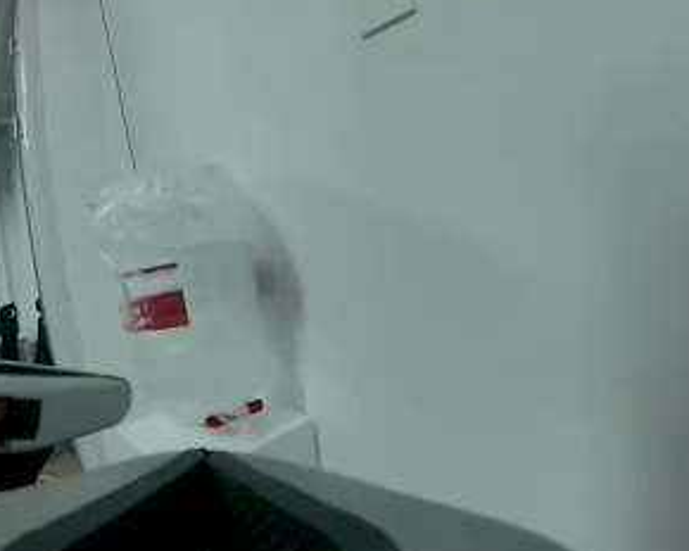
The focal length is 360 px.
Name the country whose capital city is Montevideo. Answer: Uruguay
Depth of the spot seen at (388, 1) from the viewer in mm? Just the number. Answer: 417
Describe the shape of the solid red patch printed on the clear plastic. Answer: Roughly rectangular
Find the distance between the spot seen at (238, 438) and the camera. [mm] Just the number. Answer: 516
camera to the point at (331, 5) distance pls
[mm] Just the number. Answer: 460
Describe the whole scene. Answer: A clear plastic bag or container with red printing stands on a white, box-like surface against a pale wall. A small red and clear item sits in front of it. Parts of the gripper show along the bottom and left edges of the photo.
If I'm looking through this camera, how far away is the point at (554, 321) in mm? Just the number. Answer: 389
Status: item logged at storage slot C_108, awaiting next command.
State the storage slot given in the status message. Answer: C_108
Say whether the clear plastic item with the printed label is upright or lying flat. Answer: It is upright, in front of the wall.
